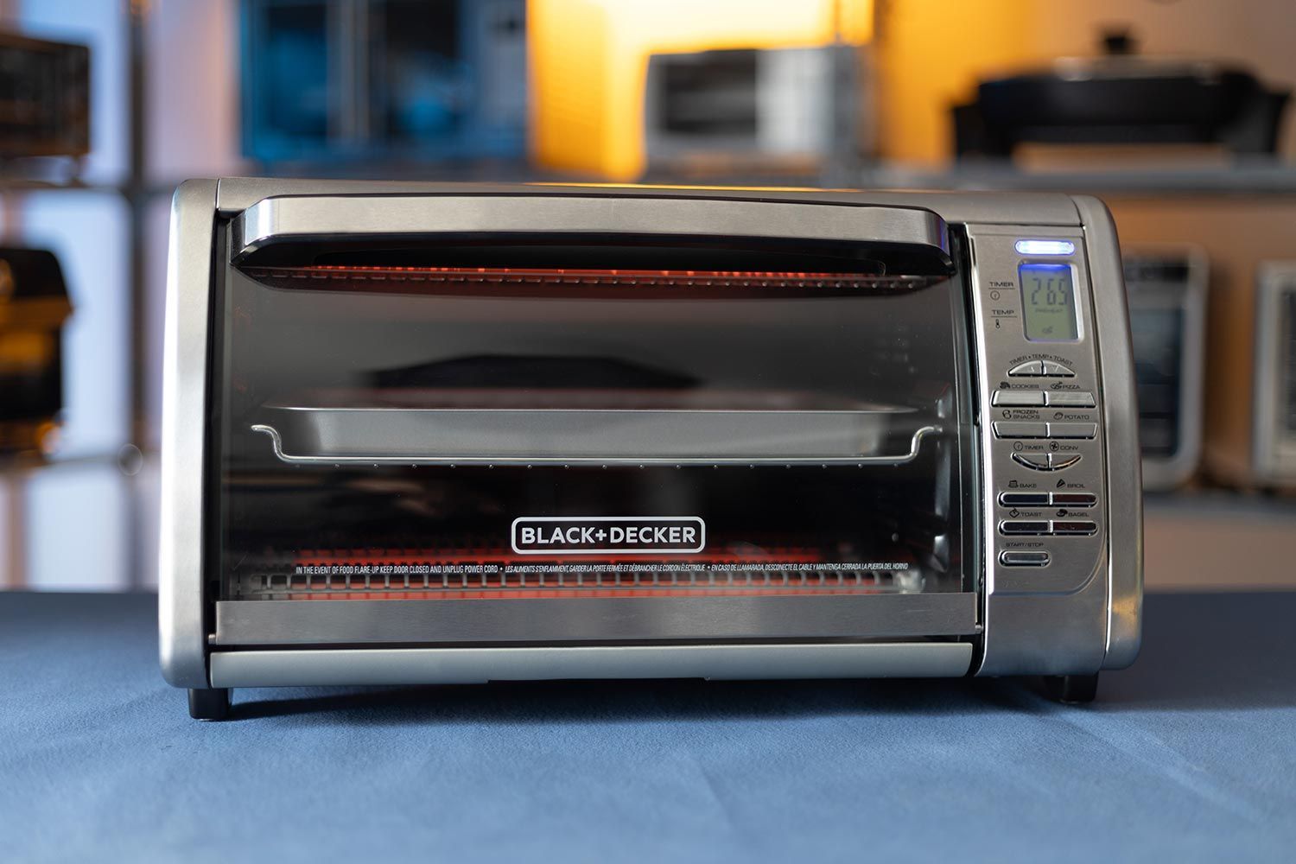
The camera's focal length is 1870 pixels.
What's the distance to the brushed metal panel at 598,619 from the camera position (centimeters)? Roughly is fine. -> 100 cm.
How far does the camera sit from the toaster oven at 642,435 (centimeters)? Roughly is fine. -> 102 cm.
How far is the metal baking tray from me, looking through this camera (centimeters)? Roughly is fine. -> 102 cm.
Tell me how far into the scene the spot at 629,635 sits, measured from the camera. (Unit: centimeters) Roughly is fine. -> 100 cm.
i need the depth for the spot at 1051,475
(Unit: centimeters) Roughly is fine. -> 102 cm.
